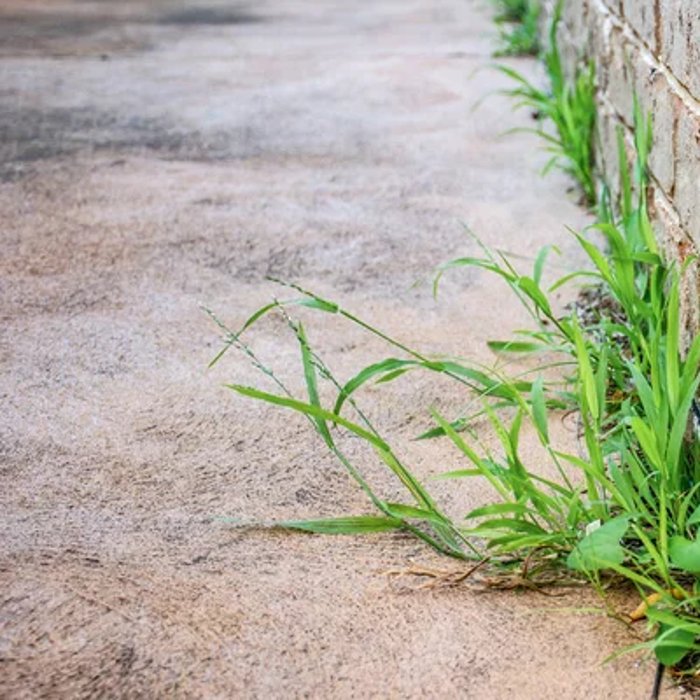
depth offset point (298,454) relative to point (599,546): 170 mm
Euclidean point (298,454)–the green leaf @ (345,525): 104 mm
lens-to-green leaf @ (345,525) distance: 816 mm
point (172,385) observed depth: 990 mm
